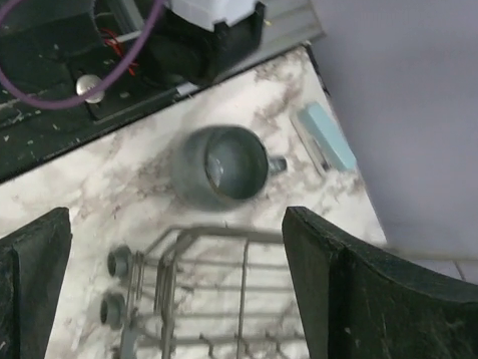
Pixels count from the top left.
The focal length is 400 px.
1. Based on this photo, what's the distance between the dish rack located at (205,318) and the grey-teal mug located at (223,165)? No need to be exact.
Around 0.18 metres.
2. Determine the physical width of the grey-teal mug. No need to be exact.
0.10 metres wide.
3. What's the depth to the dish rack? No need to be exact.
Approximately 0.45 metres.
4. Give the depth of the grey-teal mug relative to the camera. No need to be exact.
About 0.46 metres.
